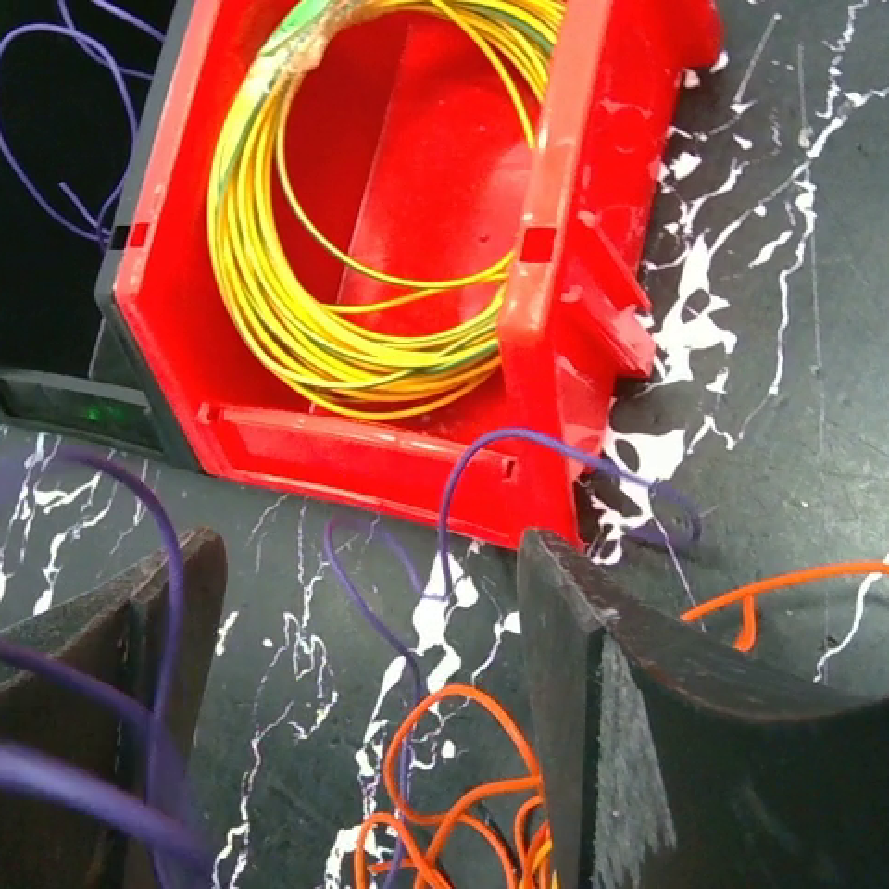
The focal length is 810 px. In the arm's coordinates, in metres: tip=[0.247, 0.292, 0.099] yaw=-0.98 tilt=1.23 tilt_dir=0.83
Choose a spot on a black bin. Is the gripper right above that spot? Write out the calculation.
Black bin: pixel (4, 276)
Where the gripper would land: (541, 590)
Error right in the image ≈ -0.183 m
Error up in the image ≈ 0.123 m
Image right, in the arm's axes = (cos(yaw), sin(yaw)) = (cos(-0.98), sin(-0.98)) = (0.557, -0.830)
Image up, in the arm's axes = (-sin(yaw), cos(yaw)) = (0.830, 0.557)
Move = error right × image right + error up × image up = -0.183 × (0.557, -0.830) + 0.123 × (0.830, 0.557) = (0.000, 0.220) m
Goal = tip + move = (0.247, 0.292) + (0.000, 0.220) = (0.247, 0.512) m
Length of the move = √(0.000² + 0.220²) = 0.220 m
Lined up (within 0.02 m)? 0.220 ≥ 0.02, so no
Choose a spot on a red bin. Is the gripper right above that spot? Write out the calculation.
Red bin: pixel (419, 175)
Where the gripper would land: (541, 590)
Error right in the image ≈ -0.030 m
Error up in the image ≈ 0.135 m
Image right, in the arm's axes = (cos(yaw), sin(yaw)) = (cos(-0.98), sin(-0.98)) = (0.557, -0.830)
Image up, in the arm's axes = (-sin(yaw), cos(yaw)) = (0.830, 0.557)
Move = error right × image right + error up × image up = -0.030 × (0.557, -0.830) + 0.135 × (0.830, 0.557) = (0.095, 0.100) m
Goal = tip + move = (0.247, 0.292) + (0.095, 0.100) = (0.342, 0.392) m
Length of the move = √(0.095² + 0.100²) = 0.138 m
Lined up (within 0.02 m)? 0.138 ≥ 0.02, so no
